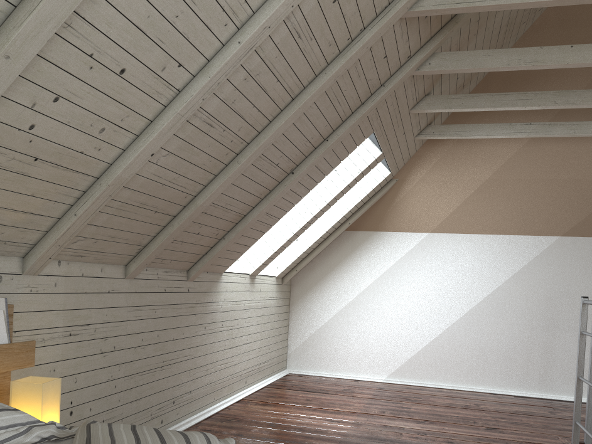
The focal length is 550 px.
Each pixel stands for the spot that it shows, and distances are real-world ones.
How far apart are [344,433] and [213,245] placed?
1248 millimetres

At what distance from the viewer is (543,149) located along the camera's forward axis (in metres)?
4.13

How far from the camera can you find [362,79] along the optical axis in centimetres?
257

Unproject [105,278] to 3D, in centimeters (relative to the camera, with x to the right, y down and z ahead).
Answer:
(-77, 23, 221)

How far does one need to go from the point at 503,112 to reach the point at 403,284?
5.04 ft

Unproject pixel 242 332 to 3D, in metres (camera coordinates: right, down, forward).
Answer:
(-0.37, 0.76, 3.75)

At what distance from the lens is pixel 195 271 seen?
2919 mm

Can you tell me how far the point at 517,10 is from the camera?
334cm

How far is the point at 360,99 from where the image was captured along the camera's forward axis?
8.99 ft

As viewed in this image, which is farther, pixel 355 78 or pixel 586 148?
pixel 586 148

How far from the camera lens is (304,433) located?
9.42ft

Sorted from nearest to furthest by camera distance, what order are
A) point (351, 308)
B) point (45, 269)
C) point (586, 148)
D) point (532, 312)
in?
point (45, 269)
point (586, 148)
point (532, 312)
point (351, 308)

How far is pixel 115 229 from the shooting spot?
6.75 ft

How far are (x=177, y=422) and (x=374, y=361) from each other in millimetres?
2276

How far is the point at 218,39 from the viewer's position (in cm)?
165

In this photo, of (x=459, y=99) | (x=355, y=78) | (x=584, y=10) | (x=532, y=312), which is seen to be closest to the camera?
(x=355, y=78)

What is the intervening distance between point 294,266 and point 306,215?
920mm

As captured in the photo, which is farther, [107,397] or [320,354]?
[320,354]

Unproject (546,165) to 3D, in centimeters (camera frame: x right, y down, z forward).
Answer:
(185, -41, 418)

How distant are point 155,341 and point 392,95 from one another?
174 centimetres

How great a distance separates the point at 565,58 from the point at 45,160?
229cm

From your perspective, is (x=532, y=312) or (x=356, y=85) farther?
(x=532, y=312)

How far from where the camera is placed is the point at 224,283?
3.42 metres
